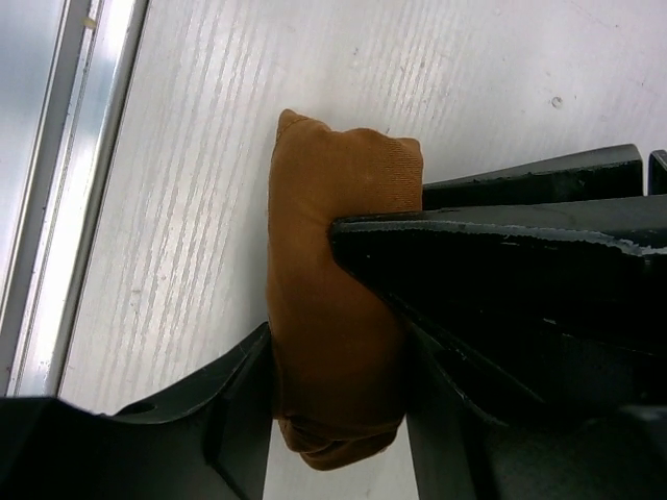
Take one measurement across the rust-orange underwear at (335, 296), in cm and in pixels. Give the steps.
Actual size ~ 10.5 cm
Endpoints: (321, 470), (350, 131)
Apparent size = sqrt((350 - 321)**2 + (470 - 131)**2) = 340 px
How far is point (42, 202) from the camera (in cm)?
13.0
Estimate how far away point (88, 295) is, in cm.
13.9
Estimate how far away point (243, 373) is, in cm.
9.9
